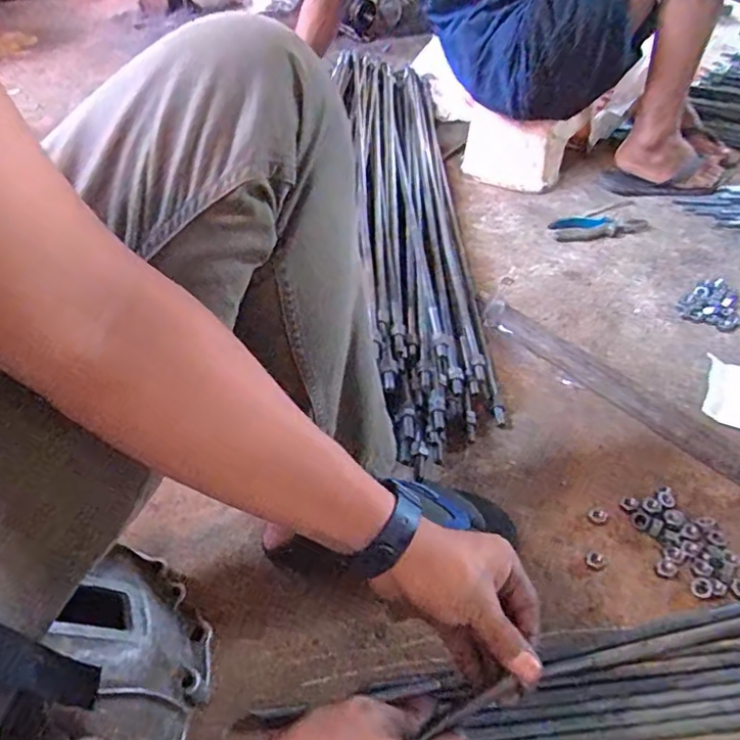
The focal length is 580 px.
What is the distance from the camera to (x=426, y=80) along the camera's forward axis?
1.524 m

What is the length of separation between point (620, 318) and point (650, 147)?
0.429 m

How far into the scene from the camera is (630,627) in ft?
1.812

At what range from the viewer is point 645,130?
1092mm

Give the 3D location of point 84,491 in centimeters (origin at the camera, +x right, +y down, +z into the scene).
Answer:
(-17.6, 7.5, 35.7)

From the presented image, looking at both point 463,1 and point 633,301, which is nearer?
point 633,301

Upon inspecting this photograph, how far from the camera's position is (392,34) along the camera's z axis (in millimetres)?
2108

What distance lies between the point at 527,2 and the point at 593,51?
13.9cm

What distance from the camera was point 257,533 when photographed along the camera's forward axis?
64.2 centimetres

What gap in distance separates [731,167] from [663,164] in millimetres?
227

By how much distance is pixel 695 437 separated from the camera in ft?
2.317

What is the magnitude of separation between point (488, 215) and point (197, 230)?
2.978 ft

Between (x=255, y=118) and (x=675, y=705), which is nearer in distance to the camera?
(x=255, y=118)

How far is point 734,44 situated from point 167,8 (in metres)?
1.931

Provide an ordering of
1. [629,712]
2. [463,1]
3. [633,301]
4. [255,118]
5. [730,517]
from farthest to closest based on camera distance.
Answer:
[463,1]
[633,301]
[730,517]
[629,712]
[255,118]

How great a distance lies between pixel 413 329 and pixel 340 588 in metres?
0.339

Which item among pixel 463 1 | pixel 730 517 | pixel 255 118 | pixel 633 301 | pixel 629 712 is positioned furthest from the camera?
pixel 463 1

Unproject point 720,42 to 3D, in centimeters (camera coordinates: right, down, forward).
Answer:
(106.0, -99.2, 175.4)

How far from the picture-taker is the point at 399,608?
572 millimetres

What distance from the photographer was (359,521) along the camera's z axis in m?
0.340

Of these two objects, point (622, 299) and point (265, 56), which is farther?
point (622, 299)

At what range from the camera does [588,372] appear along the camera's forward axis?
0.800 metres

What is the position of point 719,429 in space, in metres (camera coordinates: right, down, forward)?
(0.431, 0.074, 0.716)
